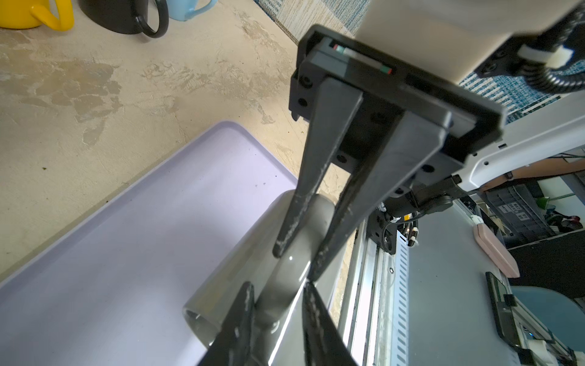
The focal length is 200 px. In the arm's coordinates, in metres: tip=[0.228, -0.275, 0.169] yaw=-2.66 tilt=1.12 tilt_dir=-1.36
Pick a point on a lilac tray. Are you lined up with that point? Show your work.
Lilac tray: at (92, 303)
Spot straight below the gripper: (282, 293)
Error right in the picture ≈ -0.095 m
Error up in the picture ≈ 0.001 m
Picture right, in the arm's axes = (cos(yaw), sin(yaw)) = (cos(-2.66), sin(-2.66)) = (-0.886, -0.463)
Picture up, in the arm's axes = (-sin(yaw), cos(yaw)) = (0.463, -0.886)
Move = error right × picture right + error up × picture up = -0.095 × (-0.886, -0.463) + 0.001 × (0.463, -0.886) = (0.085, 0.043) m
New position = tip + move = (0.228, -0.275) + (0.085, 0.043) = (0.313, -0.232) m
Distance to move = √(0.085² + 0.043²) = 0.095 m
Lined up (within 0.02 m)? 0.095 ≥ 0.02, so no
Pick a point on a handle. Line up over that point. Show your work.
Handle: at (145, 26)
Spot straight below the gripper: (282, 293)
Error right in the picture ≈ -0.161 m
Error up in the picture ≈ 0.322 m
Picture right, in the arm's axes = (cos(yaw), sin(yaw)) = (cos(-2.66), sin(-2.66)) = (-0.886, -0.463)
Picture up, in the arm's axes = (-sin(yaw), cos(yaw)) = (0.463, -0.886)
Move = error right × picture right + error up × picture up = -0.161 × (-0.886, -0.463) + 0.322 × (0.463, -0.886) = (0.292, -0.211) m
New position = tip + move = (0.228, -0.275) + (0.292, -0.211) = (0.520, -0.486) m
Distance to move = √(0.292² + (-0.211)²) = 0.360 m
Lined up already (within 0.02 m)? 0.360 ≥ 0.02, so no
